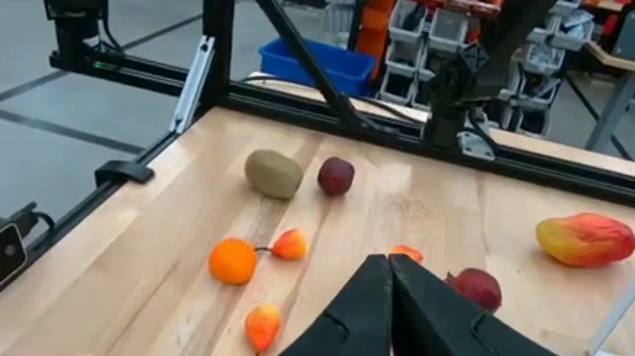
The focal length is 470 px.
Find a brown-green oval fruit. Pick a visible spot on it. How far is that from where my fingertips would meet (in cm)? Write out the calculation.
Where the fingertips would meet: at (386, 273), depth ≈ 10.9 cm
Brown-green oval fruit: at (273, 172), depth ≈ 54.8 cm
Ahead = object depth - fingertip depth = 54.8 - 10.9 = 43.9 cm
Right of the fingertips ≈ -8.8 cm
Down from the fingertips ≈ -4.2 cm
Total distance = √(ahead² + right² + down²) = √(43.9² + (-8.8)² + (-4.2)²) = 45.0 cm
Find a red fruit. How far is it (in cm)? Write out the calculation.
Location: (475, 283)
Edge pixels: (458, 274), (500, 300)
Apparent span = √((500 - 458)² + (300 - 274)²) = 49 px
Real span ≈ 4.4 cm
Distance from the camera = focal length · real span / apparent span = 470 · 4.4 / 49 = 42.2 cm
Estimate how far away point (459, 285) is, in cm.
44.6
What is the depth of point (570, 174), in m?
0.73
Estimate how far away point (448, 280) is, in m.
0.46
